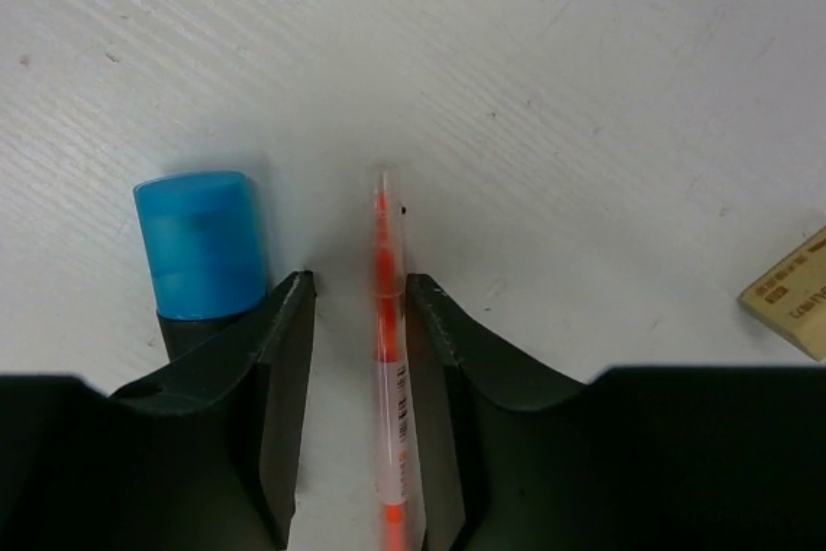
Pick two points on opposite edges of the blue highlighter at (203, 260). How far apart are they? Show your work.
Actual size ≈ 2.7 cm
Endpoints: (150, 271), (263, 249)
Apparent size = √((263 - 150)² + (271 - 249)²) = 115 px
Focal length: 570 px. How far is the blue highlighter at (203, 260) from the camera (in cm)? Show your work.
Distance = focal length × actual size / apparent size = 570 × 2.7 / 115 = 13.4 cm
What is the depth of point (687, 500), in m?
0.029
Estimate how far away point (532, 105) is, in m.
0.138
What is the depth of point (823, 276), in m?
0.144
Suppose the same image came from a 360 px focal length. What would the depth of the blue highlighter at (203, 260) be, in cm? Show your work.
Distance = focal length × actual size / apparent size = 360 × 2.7 / 115 = 8.5 cm
